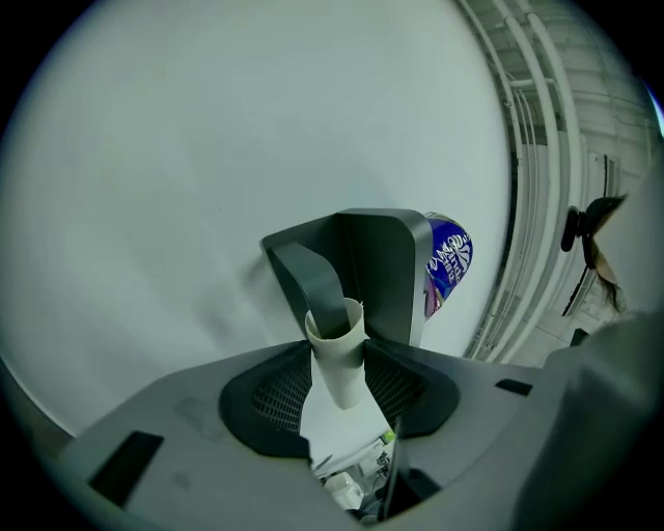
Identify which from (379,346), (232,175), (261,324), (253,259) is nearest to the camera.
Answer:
(379,346)

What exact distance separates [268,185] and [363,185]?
0.099 m

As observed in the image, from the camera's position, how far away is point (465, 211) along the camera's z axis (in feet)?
0.982

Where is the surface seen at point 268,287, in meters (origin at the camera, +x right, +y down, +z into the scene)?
(-0.066, 0.023, 0.146)

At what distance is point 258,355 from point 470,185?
1.608 feet

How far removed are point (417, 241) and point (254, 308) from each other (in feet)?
0.507

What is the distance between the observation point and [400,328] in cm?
13.3

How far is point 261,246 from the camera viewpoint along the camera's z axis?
13.2 centimetres

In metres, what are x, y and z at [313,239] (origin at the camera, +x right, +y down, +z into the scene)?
(-0.021, -0.025, 0.151)

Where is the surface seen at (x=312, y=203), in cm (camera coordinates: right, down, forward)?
(-2.1, -5.8, 14.2)

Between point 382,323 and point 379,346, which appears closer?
point 379,346

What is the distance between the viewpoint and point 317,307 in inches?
3.24

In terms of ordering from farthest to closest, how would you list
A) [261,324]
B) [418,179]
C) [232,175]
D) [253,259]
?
[418,179] → [261,324] → [253,259] → [232,175]

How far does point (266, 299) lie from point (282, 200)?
0.096m

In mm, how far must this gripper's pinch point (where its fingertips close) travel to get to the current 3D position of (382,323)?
75

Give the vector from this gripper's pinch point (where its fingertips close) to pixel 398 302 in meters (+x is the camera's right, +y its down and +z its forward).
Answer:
(0.045, -0.022, 0.013)

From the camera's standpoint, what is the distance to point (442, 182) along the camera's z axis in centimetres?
22.6

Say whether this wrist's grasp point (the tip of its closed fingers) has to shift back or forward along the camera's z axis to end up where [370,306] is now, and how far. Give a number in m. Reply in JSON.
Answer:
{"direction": "forward", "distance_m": 0.070}

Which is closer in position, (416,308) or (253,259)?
(416,308)

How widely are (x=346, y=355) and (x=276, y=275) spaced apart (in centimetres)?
9.6

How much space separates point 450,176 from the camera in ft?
0.775

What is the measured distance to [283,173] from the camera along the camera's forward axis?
4.79 inches

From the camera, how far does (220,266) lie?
0.392ft

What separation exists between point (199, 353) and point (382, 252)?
0.706 ft

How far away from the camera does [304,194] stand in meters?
0.136

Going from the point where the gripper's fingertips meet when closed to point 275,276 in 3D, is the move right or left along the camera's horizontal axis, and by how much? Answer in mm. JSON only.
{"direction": "left", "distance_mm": 66}
